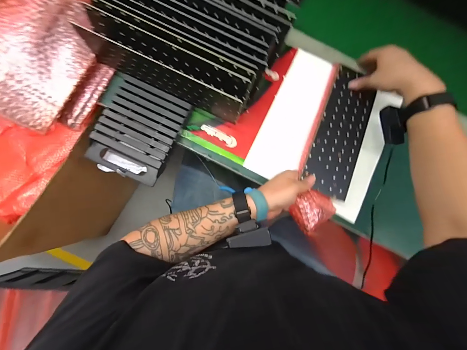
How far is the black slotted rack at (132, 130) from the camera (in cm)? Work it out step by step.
Endpoints: (147, 83), (106, 171)
Actual span ≈ 18.6 cm
Span in the image = sqrt((147 - 106)^2 + (171 - 83)^2) = 97 px
Focal length ≈ 220 px
Depth = focal length * actual span / span in the image = 220 * 18.6 / 97 = 42.2 cm
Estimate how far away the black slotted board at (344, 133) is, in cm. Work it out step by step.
Endpoints: (360, 74), (321, 192)
Actual span ≈ 24.7 cm
Span in the image = sqrt((360 - 321)^2 + (192 - 74)^2) = 124 px
Depth = focal length * actual span / span in the image = 220 * 24.7 / 124 = 43.8 cm
